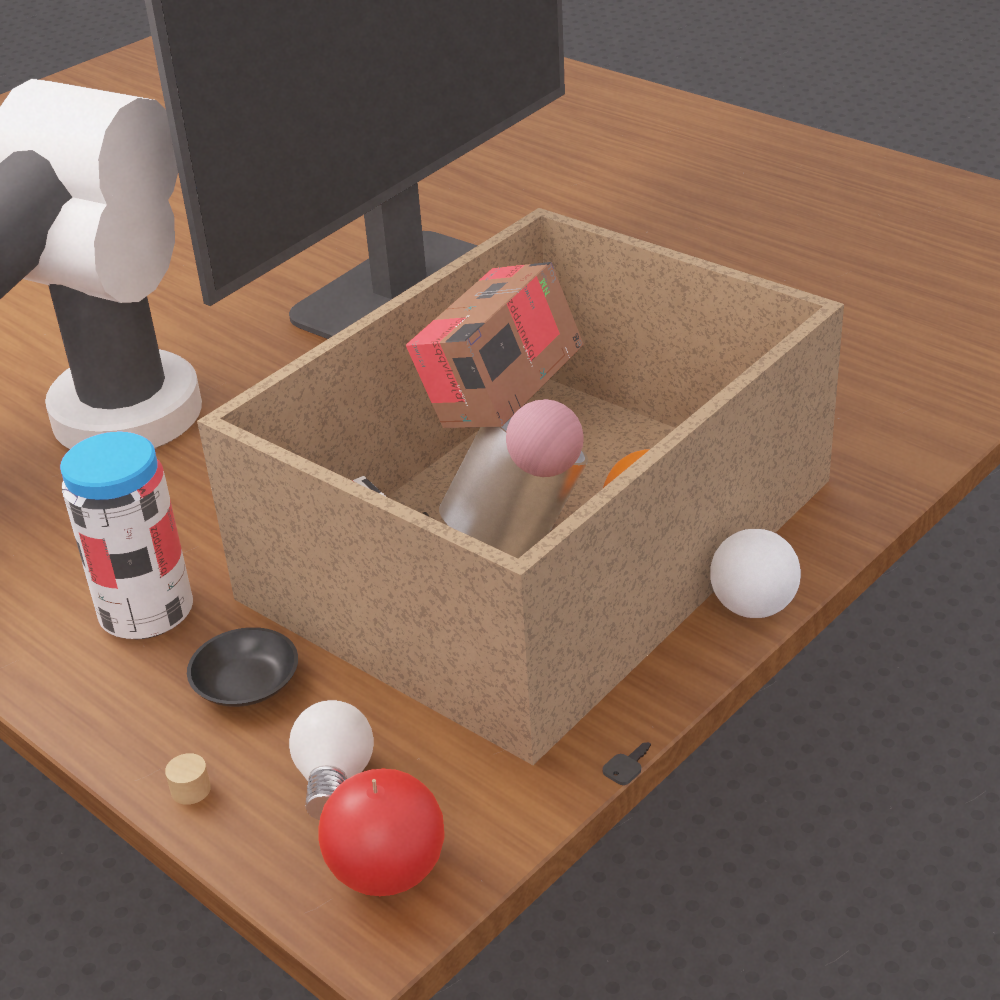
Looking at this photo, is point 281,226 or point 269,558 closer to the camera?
point 269,558

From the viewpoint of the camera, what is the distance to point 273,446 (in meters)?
1.11

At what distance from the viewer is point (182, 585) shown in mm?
1208

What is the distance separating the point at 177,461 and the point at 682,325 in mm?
459

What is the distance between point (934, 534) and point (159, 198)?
1367 millimetres

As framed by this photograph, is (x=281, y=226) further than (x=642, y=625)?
Yes

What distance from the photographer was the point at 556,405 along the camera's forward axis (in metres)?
1.14

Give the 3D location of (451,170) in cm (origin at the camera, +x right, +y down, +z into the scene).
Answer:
(-5.7, -38.4, 184.1)

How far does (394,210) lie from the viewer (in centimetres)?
154.4

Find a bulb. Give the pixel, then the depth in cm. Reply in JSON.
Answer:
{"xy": [329, 749], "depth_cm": 104.3}

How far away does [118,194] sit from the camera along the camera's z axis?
1.29 meters

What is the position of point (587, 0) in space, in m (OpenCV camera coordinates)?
(0.229, -1.308, 4.137)

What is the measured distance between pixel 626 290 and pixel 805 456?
8.43 inches

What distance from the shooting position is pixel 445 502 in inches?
48.50

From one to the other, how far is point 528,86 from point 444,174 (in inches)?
8.86

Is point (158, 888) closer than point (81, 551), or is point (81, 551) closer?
point (81, 551)

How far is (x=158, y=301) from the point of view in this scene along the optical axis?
64.27 inches

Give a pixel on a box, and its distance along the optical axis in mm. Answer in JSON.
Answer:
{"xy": [495, 346], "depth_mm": 1174}

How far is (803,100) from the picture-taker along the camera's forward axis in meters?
3.55
